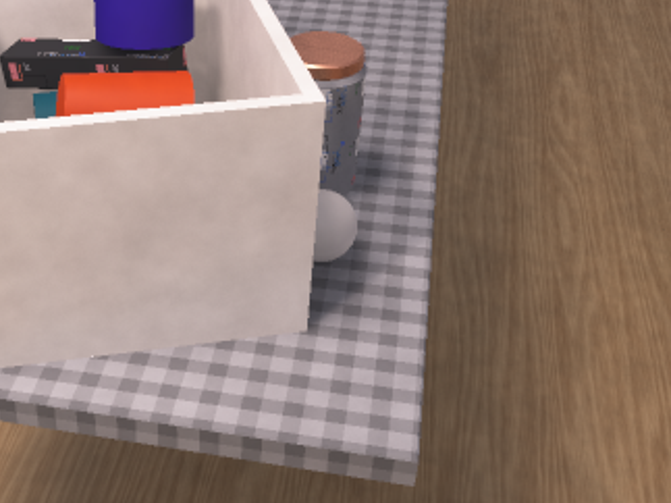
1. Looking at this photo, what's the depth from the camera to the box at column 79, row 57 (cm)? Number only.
99.7
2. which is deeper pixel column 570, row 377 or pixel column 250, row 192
pixel column 570, row 377
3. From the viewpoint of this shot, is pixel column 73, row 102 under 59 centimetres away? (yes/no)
no
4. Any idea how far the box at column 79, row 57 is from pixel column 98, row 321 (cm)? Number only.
29.2
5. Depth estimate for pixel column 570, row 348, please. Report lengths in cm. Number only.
218.7
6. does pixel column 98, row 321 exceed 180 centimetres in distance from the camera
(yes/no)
no
